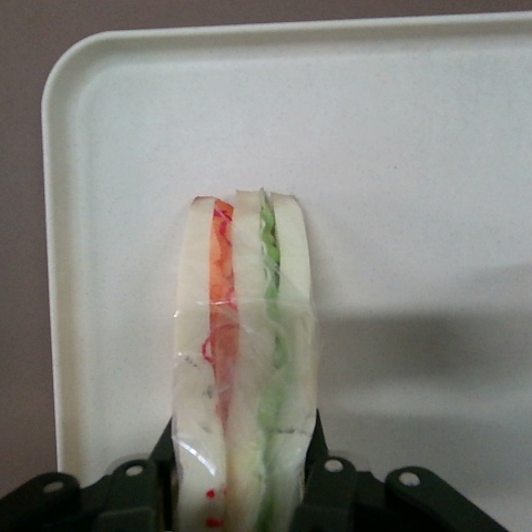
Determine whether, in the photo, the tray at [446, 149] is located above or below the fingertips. Above
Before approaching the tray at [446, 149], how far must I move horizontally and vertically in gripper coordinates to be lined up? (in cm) Right: 8.5 cm and up: 10.0 cm
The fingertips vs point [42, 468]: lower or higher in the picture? Higher
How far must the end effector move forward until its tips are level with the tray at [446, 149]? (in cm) Approximately 3.4 cm
